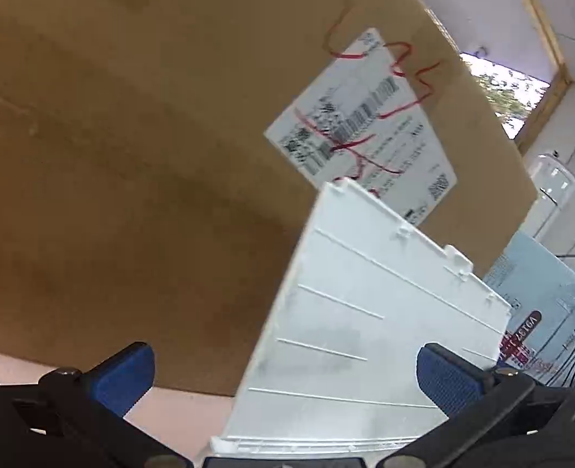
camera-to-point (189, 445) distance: 23.0 centimeters.
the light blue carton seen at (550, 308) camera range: 46.3 centimeters.
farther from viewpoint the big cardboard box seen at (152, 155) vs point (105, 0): The big cardboard box seen at (152, 155).
